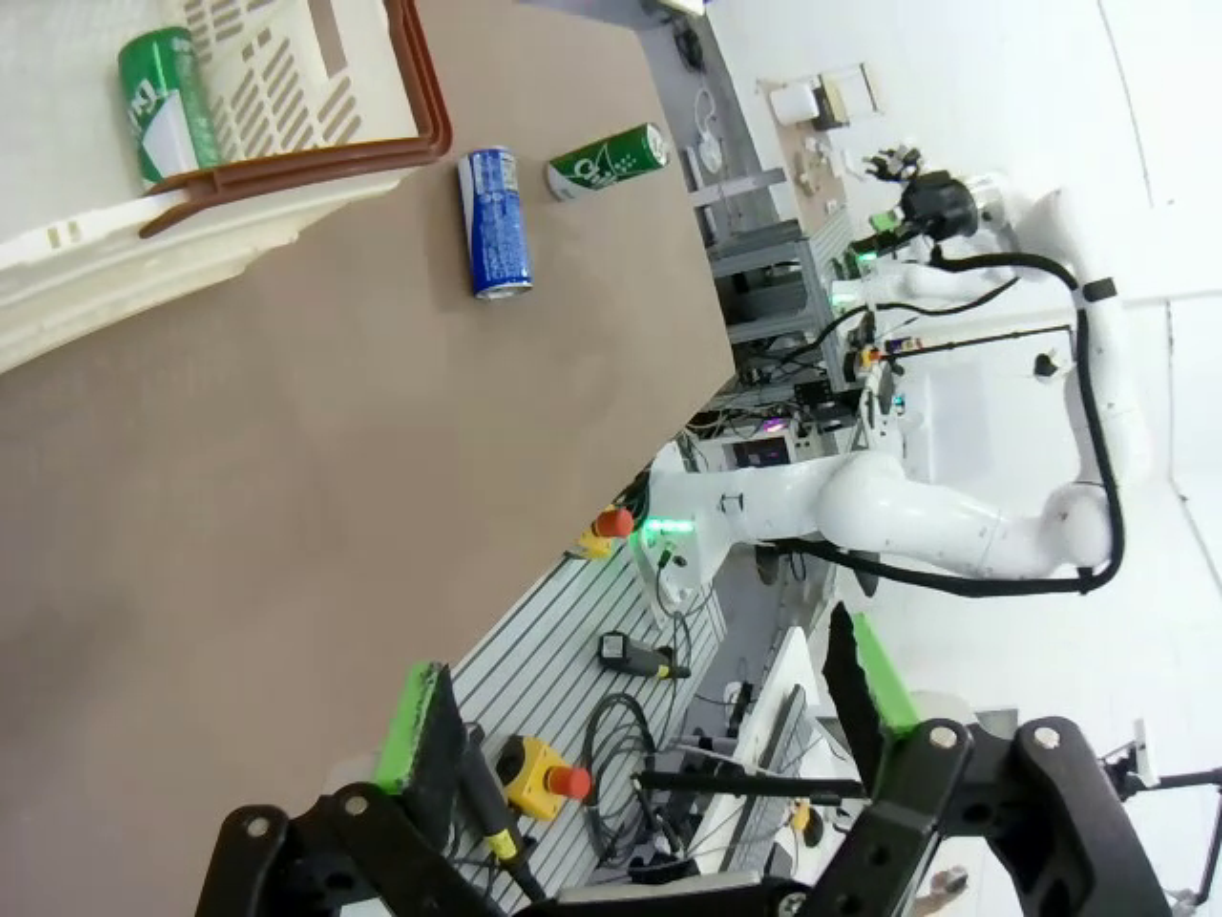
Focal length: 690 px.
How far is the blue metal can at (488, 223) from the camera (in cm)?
60.4
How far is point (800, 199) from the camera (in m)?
2.411
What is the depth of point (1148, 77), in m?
2.595
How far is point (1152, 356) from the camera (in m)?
3.392
